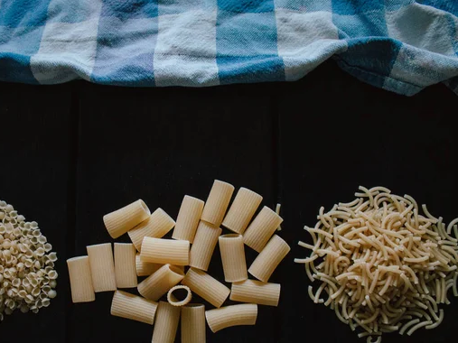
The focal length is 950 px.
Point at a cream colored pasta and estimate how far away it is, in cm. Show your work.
Pixel: (256, 292)
Endpoints: (231, 291), (280, 293)
Span in pixels = √((280 − 231)² + (293 − 291)²) = 49 px
True span ≈ 4.5 cm
Depth = focal length × true span ÷ span in pixels = 950 × 4.5 ÷ 49 = 87.2 cm
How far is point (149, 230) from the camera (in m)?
0.885
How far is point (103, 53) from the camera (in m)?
0.906
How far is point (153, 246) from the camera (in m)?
0.870
